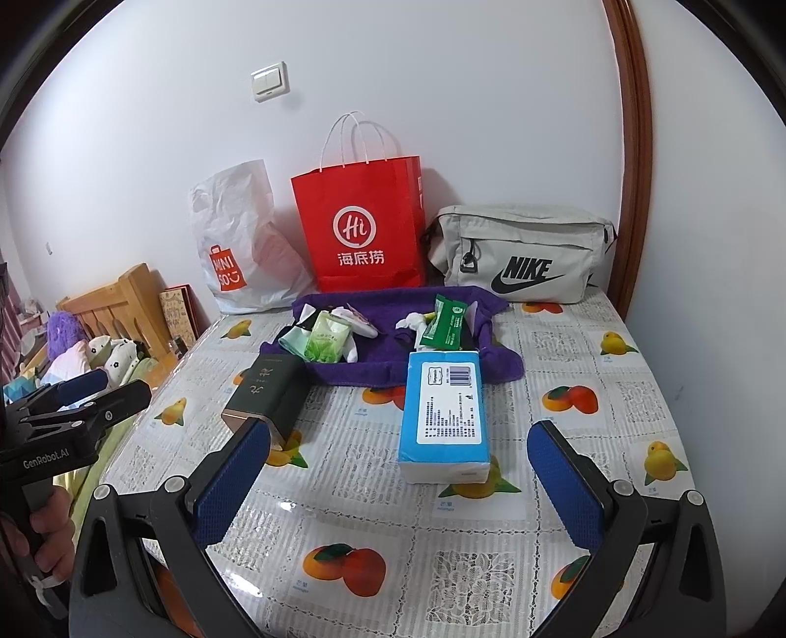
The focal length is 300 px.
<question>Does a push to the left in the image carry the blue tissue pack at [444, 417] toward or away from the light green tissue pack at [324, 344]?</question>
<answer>toward</answer>
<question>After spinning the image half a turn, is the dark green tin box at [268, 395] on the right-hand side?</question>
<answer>yes</answer>
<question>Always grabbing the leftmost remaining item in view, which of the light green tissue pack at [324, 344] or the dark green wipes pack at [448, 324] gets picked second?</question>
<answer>the dark green wipes pack</answer>
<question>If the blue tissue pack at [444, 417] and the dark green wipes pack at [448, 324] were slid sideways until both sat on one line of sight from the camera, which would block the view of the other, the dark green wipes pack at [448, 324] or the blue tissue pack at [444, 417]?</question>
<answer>the blue tissue pack</answer>
